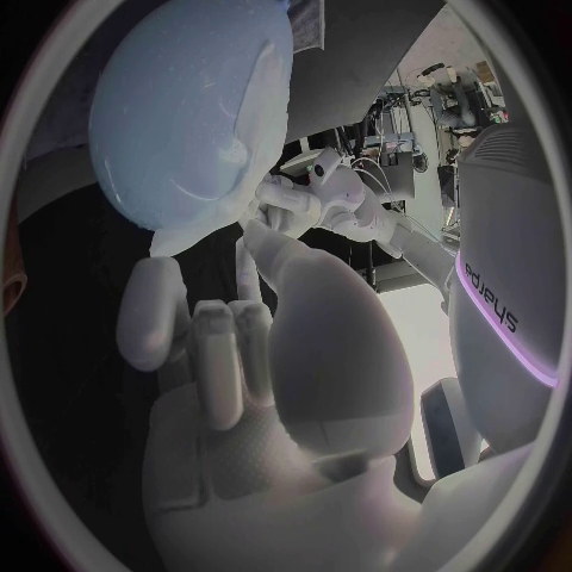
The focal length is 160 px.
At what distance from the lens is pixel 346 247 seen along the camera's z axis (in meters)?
2.689

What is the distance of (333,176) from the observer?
240 mm

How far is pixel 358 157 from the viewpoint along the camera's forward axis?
0.604 m

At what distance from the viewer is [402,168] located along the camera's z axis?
3.171 ft
